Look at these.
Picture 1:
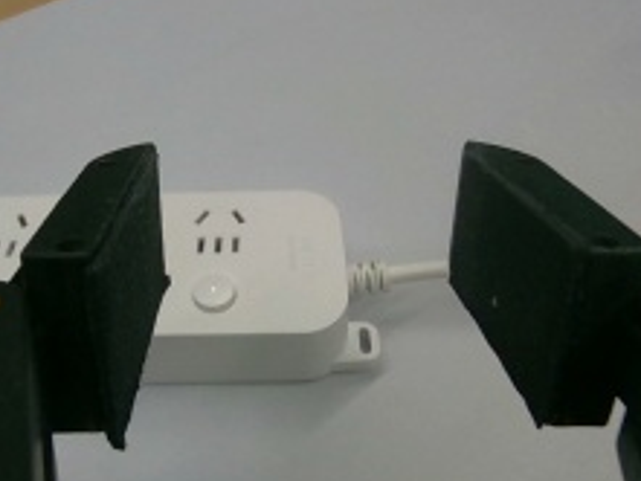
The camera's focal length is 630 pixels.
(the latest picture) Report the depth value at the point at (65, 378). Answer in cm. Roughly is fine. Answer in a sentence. I'd say 8 cm.
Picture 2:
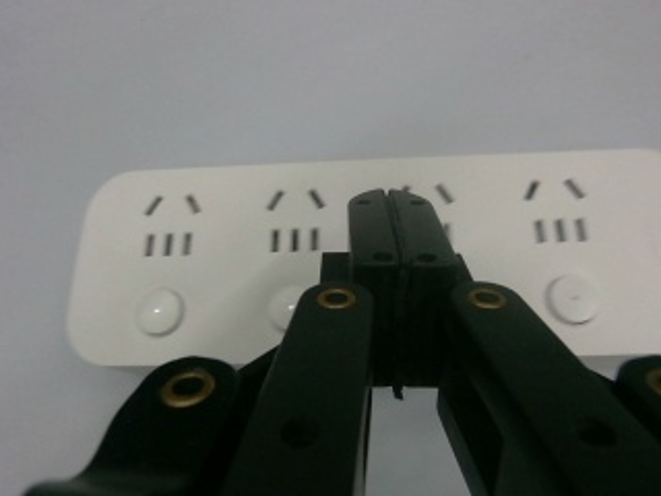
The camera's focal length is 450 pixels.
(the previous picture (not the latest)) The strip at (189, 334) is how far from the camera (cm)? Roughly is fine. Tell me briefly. Roughly 21 cm from the viewpoint.
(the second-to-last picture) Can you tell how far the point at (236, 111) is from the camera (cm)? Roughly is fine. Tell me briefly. Around 34 cm.
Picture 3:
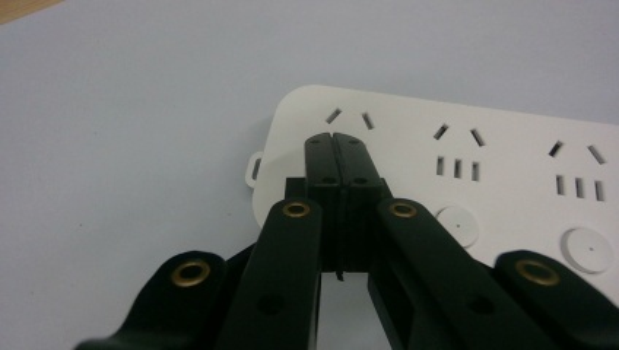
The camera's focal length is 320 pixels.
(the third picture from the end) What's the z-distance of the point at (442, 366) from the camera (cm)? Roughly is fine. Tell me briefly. 23 cm, roughly.
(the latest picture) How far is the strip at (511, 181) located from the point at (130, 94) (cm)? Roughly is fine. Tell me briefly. Best guess: 19 cm.
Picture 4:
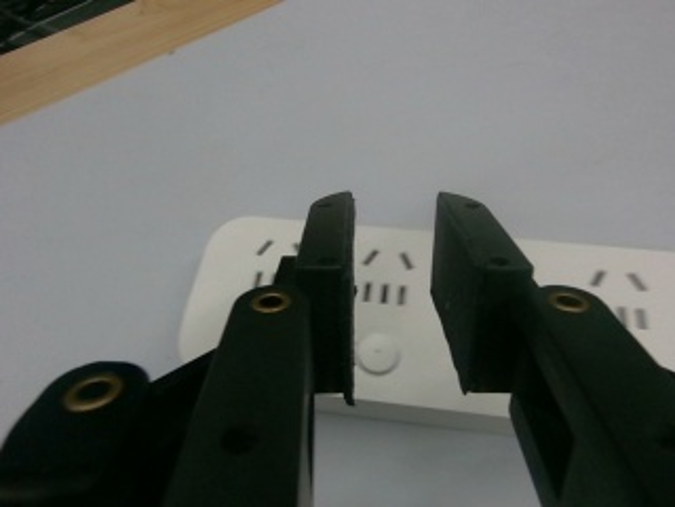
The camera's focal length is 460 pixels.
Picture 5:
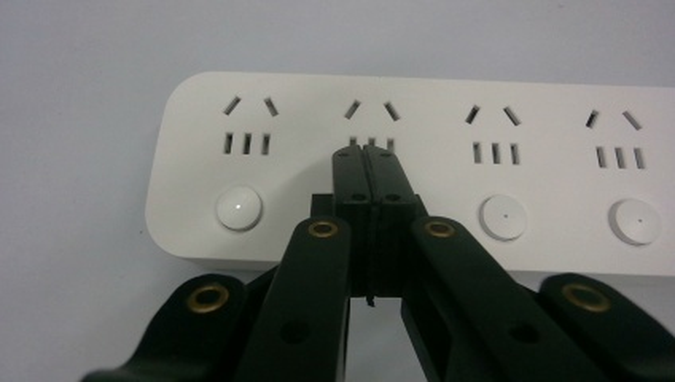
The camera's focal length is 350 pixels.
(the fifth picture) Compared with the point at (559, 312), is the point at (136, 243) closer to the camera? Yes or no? no
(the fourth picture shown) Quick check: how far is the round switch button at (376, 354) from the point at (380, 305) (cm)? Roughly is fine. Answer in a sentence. That's roughly 2 cm.
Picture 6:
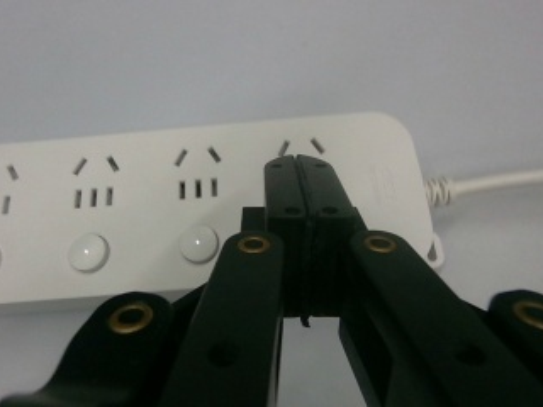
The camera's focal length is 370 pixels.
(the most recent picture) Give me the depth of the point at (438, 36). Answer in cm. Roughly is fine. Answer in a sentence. Its depth is about 21 cm.
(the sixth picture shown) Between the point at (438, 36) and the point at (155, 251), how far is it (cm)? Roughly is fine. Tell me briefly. Around 19 cm.
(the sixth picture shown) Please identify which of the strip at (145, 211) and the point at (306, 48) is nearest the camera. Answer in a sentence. The strip at (145, 211) is the nearer one.
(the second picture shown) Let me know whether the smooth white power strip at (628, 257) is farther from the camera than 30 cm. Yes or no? no
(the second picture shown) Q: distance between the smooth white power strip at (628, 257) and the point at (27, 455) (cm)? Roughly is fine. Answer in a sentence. The distance is about 21 cm.
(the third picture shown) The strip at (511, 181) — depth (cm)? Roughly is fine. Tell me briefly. Looks like 11 cm.
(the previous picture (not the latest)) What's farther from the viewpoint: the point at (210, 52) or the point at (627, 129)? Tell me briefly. The point at (210, 52), by depth.
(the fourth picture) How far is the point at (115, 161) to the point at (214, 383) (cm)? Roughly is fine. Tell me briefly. Roughly 23 cm.
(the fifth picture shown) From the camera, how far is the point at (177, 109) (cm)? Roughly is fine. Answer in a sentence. The depth is 12 cm.
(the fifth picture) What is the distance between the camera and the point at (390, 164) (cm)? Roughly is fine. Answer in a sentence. Its depth is about 9 cm.
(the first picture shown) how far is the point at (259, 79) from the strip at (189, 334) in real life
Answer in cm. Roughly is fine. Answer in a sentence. I'd say 19 cm.
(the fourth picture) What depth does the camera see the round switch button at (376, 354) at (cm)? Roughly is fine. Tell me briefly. 16 cm or so.
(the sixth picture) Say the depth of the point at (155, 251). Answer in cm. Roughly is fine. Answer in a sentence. The camera is 14 cm from the point at (155, 251).
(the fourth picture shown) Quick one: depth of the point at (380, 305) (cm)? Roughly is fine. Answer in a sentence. That's 17 cm.
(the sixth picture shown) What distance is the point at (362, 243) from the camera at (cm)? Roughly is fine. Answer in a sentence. The camera is 8 cm from the point at (362, 243).
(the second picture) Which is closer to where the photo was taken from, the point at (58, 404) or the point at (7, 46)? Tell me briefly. Should be the point at (58, 404).
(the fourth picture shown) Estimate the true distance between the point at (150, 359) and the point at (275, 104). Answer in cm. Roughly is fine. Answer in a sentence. My estimate is 15 cm.
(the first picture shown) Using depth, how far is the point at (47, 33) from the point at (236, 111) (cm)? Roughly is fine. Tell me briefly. About 15 cm, straight-line.
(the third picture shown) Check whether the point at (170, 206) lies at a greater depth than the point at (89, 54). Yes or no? no
